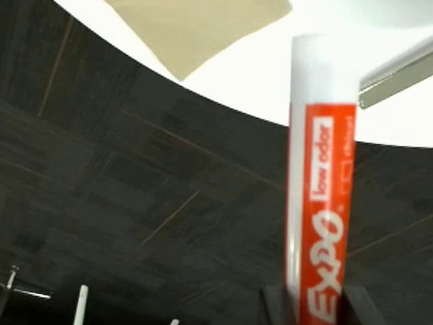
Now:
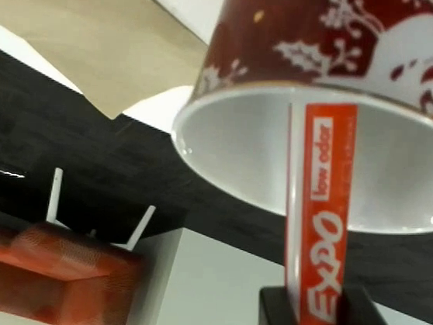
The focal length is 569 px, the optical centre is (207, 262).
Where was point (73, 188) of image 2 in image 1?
[97, 307]
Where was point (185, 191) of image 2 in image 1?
[207, 302]
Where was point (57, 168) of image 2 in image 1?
[83, 285]
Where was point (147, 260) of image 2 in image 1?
out of view
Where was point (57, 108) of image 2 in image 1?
[86, 222]
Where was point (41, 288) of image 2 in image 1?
out of view
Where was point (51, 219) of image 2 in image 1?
out of view
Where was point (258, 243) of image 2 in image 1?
out of view
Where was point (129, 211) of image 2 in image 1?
out of view
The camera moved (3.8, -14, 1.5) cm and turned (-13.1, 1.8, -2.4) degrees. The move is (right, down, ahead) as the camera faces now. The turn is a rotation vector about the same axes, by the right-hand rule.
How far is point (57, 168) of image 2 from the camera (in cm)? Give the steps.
In image 1: (83, 285)
Lens distortion: small
With the camera's turn undone = (83, 285) rotated by (13.1, -1.8, 2.4) degrees = (64, 148)
Disparity in y = 148 - 168 = -20 px
Pixels from centre = 148 - 262 = -114 px
Depth = (focal length · move down - pixels from centre · move ahead) / disparity = (569 · (-14) - (-114) · 1.5) / (-20) = (-7966 - (-171)) / (-20) = -7795 / (-20) = 389.8 cm
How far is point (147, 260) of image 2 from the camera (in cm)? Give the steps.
In image 1: out of view, so can't triangulate
Depth by eye ≈ 502.0 cm
